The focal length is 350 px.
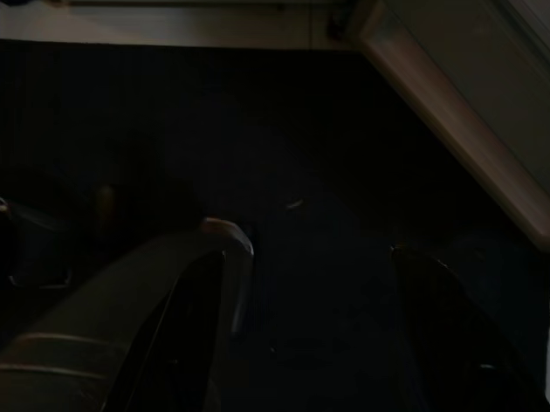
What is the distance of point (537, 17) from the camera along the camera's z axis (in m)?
0.268

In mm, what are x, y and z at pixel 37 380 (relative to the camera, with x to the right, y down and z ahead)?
(-76, 55, 114)

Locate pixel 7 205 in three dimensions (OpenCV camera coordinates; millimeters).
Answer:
(-238, 0, 314)

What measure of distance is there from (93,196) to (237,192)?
0.235m

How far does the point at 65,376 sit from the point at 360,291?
1.720ft

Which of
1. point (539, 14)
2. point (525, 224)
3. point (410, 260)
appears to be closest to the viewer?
point (410, 260)

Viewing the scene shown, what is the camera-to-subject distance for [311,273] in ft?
1.926

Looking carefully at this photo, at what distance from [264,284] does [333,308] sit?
0.120 meters

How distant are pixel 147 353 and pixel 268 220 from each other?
1.711 ft

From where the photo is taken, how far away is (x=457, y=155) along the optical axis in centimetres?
53.5

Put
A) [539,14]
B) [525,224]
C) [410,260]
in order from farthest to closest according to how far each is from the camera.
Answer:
1. [525,224]
2. [539,14]
3. [410,260]

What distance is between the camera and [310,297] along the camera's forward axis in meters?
0.586

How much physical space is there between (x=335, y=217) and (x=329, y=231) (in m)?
0.025

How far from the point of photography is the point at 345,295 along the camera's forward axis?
23.12 inches

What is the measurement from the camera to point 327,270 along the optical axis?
1.928 feet

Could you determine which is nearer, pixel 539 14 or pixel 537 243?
pixel 539 14

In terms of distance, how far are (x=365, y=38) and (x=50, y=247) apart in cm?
51.1

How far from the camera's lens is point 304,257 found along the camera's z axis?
587 millimetres

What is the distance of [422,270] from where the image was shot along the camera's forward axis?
0.091m

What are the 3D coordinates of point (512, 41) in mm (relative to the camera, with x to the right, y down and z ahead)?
(202, -140, 297)

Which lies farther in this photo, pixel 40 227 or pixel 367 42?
pixel 367 42

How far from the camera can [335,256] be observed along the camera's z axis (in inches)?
23.15

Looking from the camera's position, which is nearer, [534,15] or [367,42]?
[534,15]
